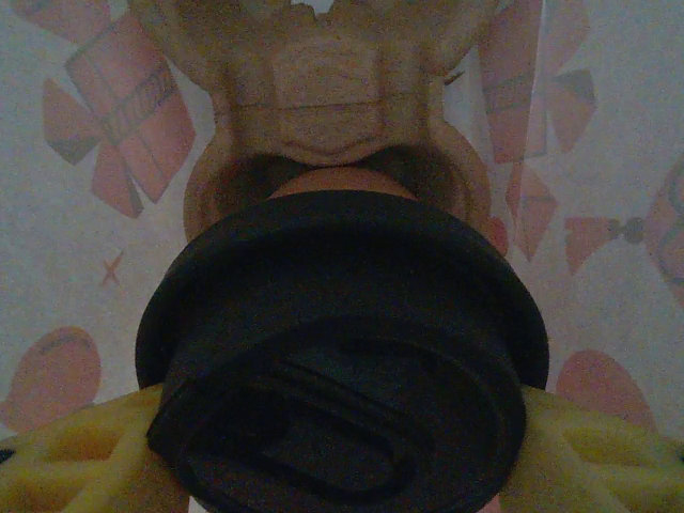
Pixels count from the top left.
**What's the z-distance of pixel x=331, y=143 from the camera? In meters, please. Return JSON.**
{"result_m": 0.132}

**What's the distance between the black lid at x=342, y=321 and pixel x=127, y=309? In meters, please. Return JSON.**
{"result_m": 0.087}

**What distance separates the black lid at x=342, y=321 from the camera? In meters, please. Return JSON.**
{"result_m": 0.061}

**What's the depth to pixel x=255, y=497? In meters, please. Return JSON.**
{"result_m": 0.079}

